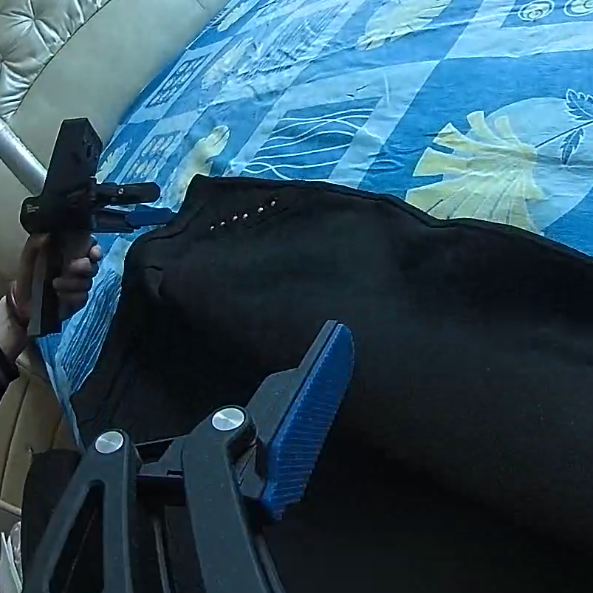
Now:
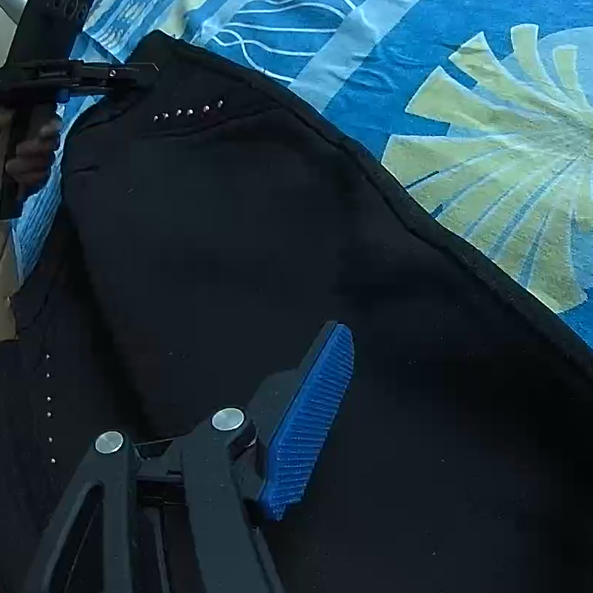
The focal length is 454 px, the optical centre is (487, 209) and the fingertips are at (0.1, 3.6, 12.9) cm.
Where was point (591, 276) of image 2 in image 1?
[543, 222]
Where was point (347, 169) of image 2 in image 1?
[385, 207]
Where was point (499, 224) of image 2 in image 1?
[485, 212]
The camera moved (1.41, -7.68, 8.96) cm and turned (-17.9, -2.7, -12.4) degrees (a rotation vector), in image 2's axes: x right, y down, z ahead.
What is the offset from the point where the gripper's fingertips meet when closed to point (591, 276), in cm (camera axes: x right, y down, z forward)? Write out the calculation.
Same point in image 1: (543, 222)
Lens distortion: small
With the camera's turn undone = (543, 222) rotated by (17.9, 2.7, 12.4) degrees = (579, 92)
Shift in y = 92 − 276 = -184 px
Pixels from centre = 92 − 209 = -117 px
Depth = (focal length × move down − pixels from centre × move ahead) / shift = (454 × (-7.68) − (-117) × 8.96) / (-184) = (-3486.72 − (-1048.32)) / (-184) = -2438.4 / (-184) = 13.3 cm
Right of the camera = (x − centre x) × depth / focal length = (591 − 487) × 13.3 / 454 = 3.0 cm
Down from the camera = (y − centre y) × depth / focal length = (276 − 209) × 13.3 / 454 = 2.0 cm
Offset = (right, down, depth) − fingertips = (3.0, 2.0, 13.3) − (0.1, 3.6, 12.9) = (2.9, -1.6, 0.4) cm
If I closed now, would that point be between the fingertips? maybe
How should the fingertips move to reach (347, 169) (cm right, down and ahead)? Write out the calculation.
Same point in image 1: (385, 207)
Lens distortion: small
With the camera's turn undone = (385, 207) rotated by (17.9, 2.7, 12.4) degrees = (421, 41)
Shift in y = 41 − 169 = -128 px
Pixels from centre = 41 − 209 = -168 px
Depth = (focal length × move down − pixels from centre × move ahead) / shift = (454 × (-7.68) − (-168) × 8.96) / (-128) = (-3486.72 − (-1505.28)) / (-128) = -1981.44 / (-128) = 15.5 cm
Right of the camera ≈ -5.0 cm
Down from the camera ≈ -1.4 cm
Offset = (right, down, depth) − fingertips = (-5.0, -1.4, 15.5) − (0.1, 3.6, 12.9) = (-5.1, -5.0, 2.6) cm
If I closed now, would that point be between the fingertips? no
